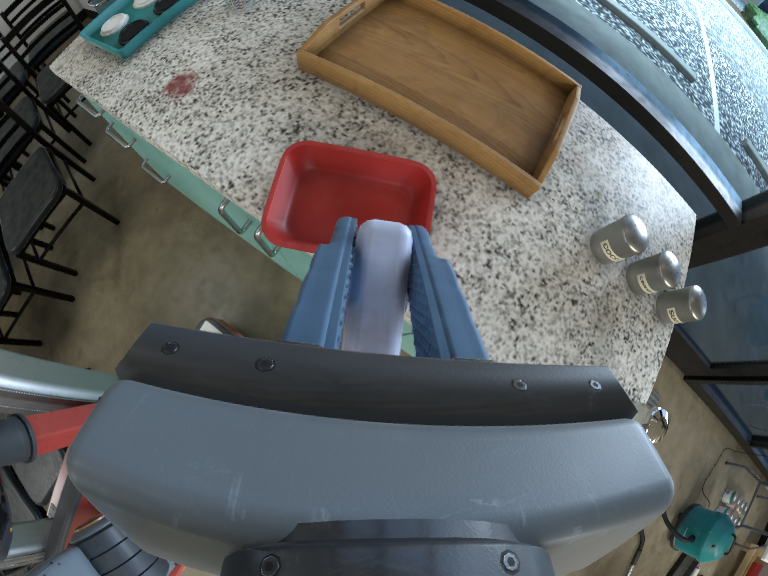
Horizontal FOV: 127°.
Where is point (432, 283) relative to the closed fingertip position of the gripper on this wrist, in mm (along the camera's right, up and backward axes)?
(22, -27, 68)

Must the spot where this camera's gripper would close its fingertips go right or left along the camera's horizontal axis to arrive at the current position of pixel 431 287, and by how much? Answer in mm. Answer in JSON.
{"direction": "right", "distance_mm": 21}

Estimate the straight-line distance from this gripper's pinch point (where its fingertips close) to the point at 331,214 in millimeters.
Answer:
294

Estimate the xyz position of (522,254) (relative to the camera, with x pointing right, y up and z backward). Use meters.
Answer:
(0.214, 0.052, -0.507)

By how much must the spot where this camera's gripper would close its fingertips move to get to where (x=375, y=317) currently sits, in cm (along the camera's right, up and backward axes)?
(-0.2, -4.2, 4.7)

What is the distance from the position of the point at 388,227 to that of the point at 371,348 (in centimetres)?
5.8

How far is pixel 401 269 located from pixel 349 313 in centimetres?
3.2

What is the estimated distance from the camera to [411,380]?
0.243 ft

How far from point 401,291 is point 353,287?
2.3 cm

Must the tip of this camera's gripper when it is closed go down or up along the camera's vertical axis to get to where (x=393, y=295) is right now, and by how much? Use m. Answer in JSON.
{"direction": "down", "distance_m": 0.032}

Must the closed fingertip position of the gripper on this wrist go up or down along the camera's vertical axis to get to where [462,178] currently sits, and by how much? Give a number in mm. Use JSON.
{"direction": "up", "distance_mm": 143}

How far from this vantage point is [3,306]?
79.9 centimetres

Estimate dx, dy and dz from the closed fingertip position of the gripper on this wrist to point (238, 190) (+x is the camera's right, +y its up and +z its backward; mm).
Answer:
(-216, 117, -269)

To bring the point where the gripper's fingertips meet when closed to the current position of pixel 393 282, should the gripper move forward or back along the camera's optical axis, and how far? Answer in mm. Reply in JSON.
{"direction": "back", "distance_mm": 44}

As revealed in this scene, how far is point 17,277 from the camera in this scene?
117.8 centimetres

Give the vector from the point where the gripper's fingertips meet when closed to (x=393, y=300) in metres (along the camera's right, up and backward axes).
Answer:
(0.007, -0.035, 0.045)

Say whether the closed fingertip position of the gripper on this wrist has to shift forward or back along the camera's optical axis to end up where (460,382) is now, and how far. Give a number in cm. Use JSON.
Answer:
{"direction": "back", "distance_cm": 13.1}

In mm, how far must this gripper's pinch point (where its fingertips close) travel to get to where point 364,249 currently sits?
44

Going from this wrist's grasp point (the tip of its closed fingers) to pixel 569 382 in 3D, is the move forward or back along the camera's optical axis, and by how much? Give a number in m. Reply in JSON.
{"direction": "back", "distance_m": 0.128}

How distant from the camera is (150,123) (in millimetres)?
478
